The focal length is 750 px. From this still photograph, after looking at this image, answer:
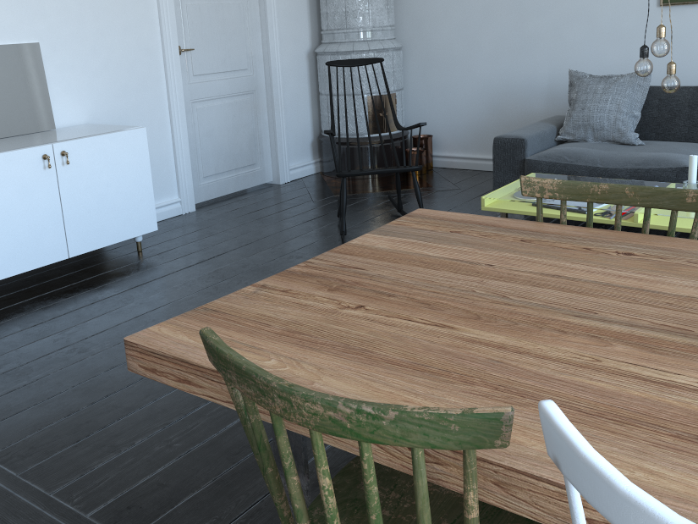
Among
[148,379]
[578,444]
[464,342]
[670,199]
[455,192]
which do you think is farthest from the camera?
[455,192]

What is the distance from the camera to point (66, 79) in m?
4.32

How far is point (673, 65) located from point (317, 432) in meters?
2.78

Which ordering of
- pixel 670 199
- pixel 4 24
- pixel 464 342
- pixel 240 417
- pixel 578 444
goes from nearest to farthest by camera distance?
1. pixel 578 444
2. pixel 240 417
3. pixel 464 342
4. pixel 670 199
5. pixel 4 24

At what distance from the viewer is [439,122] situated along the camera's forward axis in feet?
20.3

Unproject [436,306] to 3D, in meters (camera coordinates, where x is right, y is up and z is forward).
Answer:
(0.16, -0.08, 1.40)

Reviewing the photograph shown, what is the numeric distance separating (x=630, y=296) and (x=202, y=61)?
440cm

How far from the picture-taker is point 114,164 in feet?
13.2

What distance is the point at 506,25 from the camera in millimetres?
5607

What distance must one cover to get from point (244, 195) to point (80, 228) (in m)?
1.87

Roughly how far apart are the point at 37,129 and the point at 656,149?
143 inches

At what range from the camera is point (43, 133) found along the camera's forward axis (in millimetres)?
8056

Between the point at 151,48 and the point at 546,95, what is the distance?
115 inches

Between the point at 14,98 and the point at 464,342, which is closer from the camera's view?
the point at 464,342

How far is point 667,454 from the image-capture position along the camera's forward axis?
912 mm

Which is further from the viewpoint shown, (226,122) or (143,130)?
(226,122)

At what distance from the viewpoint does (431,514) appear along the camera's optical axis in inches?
49.8

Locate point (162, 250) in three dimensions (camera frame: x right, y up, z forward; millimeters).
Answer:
(-1105, 71, 4378)

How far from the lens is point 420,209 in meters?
2.07

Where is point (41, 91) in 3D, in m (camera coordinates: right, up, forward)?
(-1.77, 0.98, 4.17)

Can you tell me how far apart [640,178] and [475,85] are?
2.04 meters

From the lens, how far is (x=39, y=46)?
414 cm

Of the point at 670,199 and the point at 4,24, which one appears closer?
the point at 670,199
